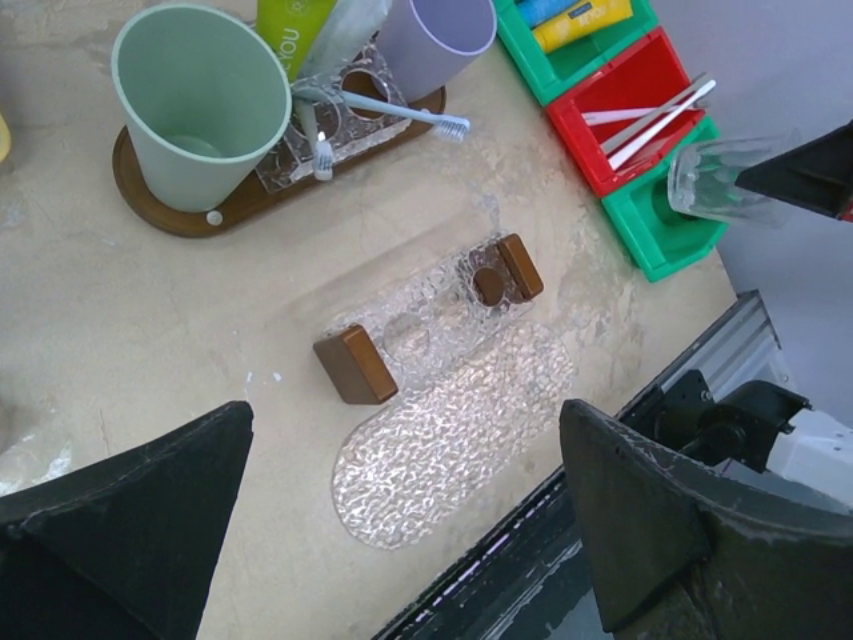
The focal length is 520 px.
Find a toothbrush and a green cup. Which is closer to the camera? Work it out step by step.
Toothbrush: pixel (644, 139), depth ≈ 61.1 cm
Green cup: pixel (203, 87), depth ≈ 32.9 cm
Comparison: 32.9 < 61.1
Answer: green cup
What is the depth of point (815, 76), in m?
0.591
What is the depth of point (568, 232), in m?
0.601
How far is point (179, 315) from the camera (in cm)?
39.1
